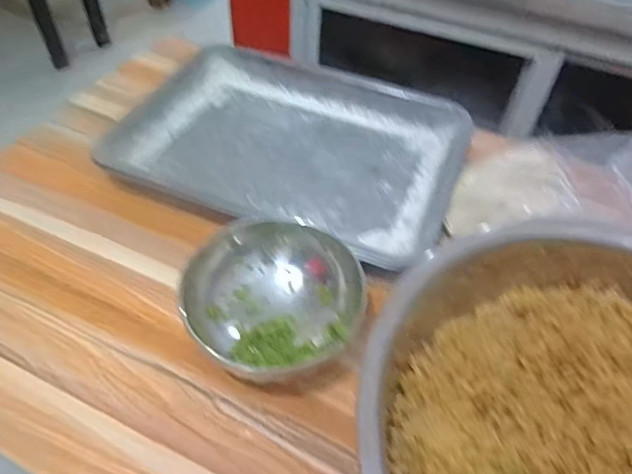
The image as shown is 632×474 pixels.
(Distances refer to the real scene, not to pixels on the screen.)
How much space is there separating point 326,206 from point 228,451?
0.28 meters

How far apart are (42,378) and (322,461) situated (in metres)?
0.25

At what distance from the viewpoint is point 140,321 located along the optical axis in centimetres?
46.3

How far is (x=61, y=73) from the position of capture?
6.886 feet

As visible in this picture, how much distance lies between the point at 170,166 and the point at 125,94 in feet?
0.58

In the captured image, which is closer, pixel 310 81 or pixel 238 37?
pixel 310 81

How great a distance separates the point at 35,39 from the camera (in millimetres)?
2028

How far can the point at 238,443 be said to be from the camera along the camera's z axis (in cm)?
39.2

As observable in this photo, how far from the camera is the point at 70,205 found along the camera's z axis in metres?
0.56

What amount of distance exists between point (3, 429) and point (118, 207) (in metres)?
0.25

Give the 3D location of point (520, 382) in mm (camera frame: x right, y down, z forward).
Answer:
(155, 110, 373)

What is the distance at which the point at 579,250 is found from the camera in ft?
1.44

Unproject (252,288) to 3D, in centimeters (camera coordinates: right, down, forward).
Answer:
(-6.0, 4.9, 46.9)

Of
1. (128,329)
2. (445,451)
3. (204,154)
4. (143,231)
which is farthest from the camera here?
(204,154)

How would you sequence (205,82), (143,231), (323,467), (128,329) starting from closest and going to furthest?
(323,467)
(128,329)
(143,231)
(205,82)

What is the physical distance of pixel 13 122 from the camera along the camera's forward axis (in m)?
2.00

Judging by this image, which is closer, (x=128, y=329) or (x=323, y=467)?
(x=323, y=467)

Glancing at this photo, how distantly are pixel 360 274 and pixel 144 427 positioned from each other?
0.22 metres

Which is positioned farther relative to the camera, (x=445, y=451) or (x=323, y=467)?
(x=323, y=467)

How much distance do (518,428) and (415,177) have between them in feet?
1.08

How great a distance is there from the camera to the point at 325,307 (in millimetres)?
439

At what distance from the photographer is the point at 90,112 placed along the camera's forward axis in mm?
674

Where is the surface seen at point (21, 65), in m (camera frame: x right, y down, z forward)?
(-1.194, -0.697, 2.000)
